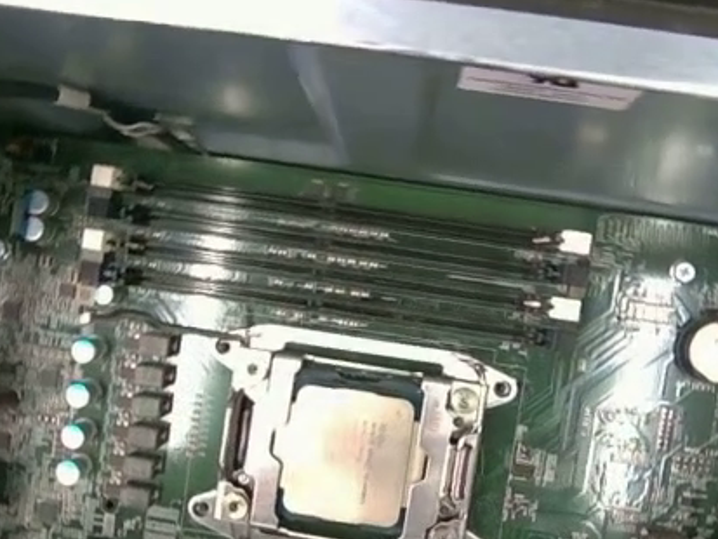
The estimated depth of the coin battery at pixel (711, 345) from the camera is 8.7in.
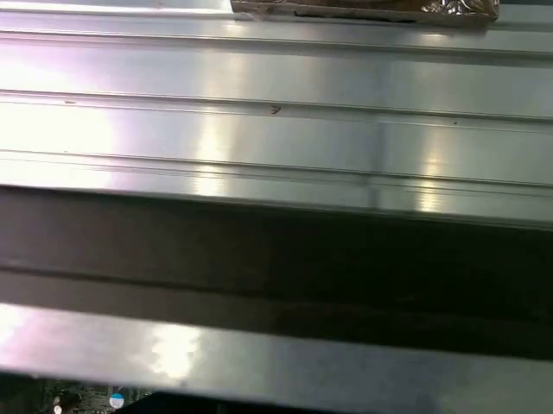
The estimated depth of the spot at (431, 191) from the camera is 8.3in.
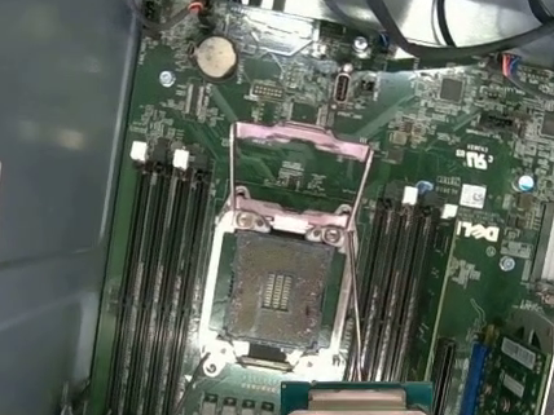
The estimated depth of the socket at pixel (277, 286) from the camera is 10.7in.
